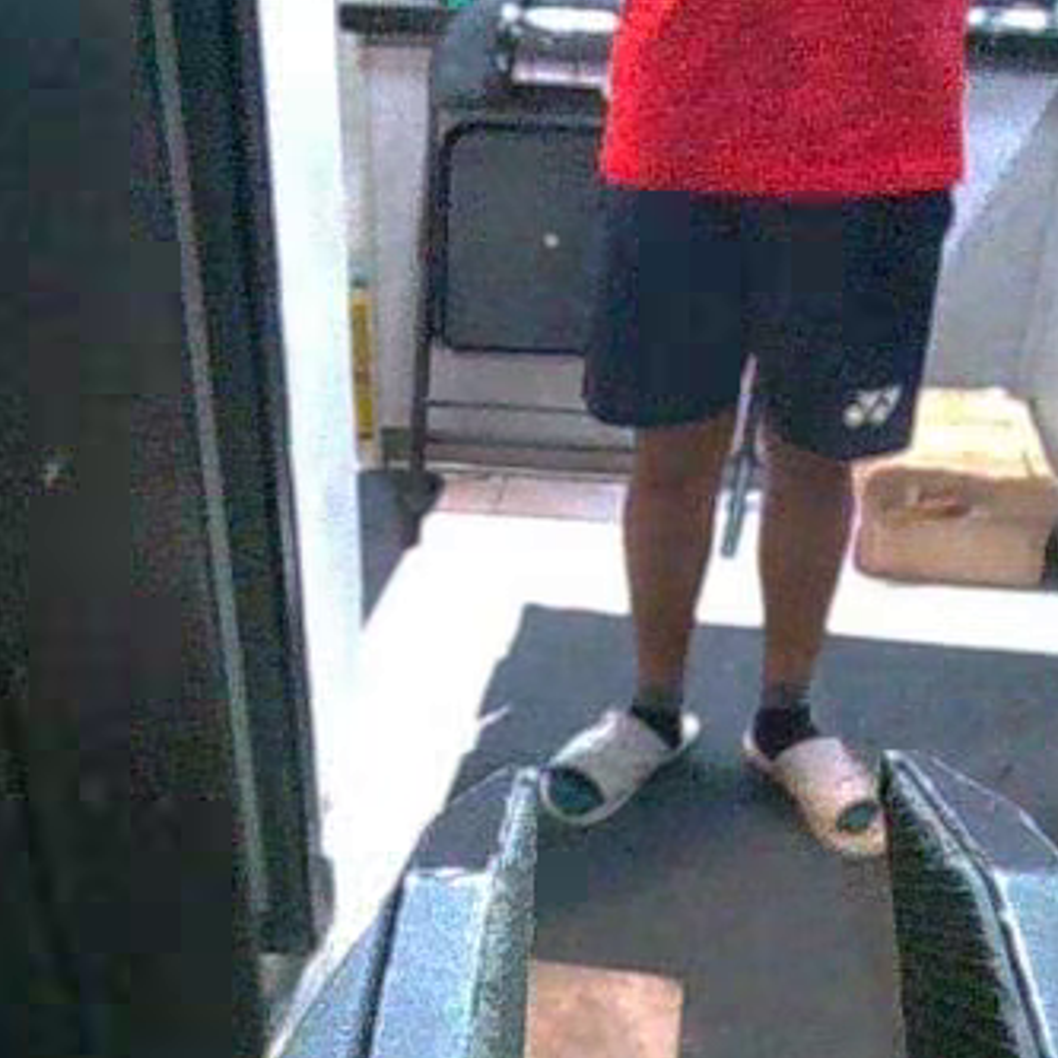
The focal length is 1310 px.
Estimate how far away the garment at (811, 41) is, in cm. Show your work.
Real size ~ 29.5 cm
Edges: (617, 41), (964, 41)
Size in the image = 964 - 617 = 347 px
Depth = focal length * real size / size in the image = 1310 * 29.5 / 347 = 111.4 cm
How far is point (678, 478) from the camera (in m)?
1.326
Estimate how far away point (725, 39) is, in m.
1.077
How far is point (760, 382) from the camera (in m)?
1.282
